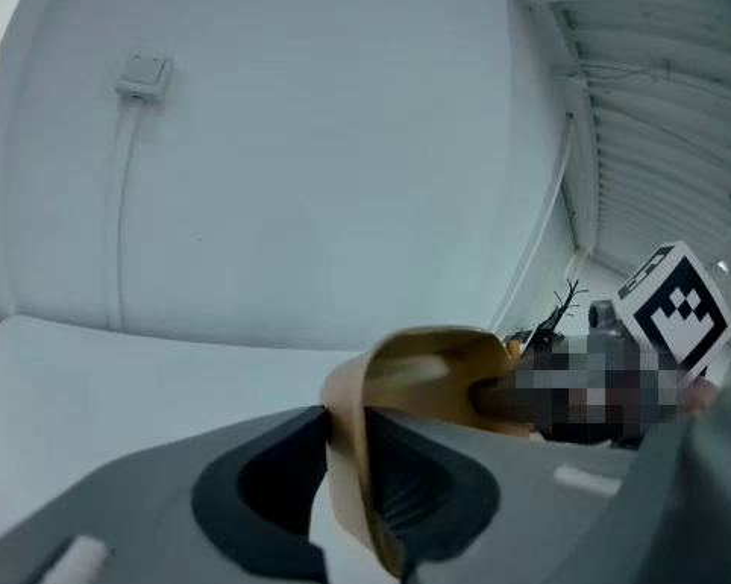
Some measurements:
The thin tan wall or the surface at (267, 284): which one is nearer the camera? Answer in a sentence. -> In this photo, of the thin tan wall and the surface at (267, 284), the one closer to the camera is the thin tan wall.
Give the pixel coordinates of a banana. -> The camera can't see the banana from here.
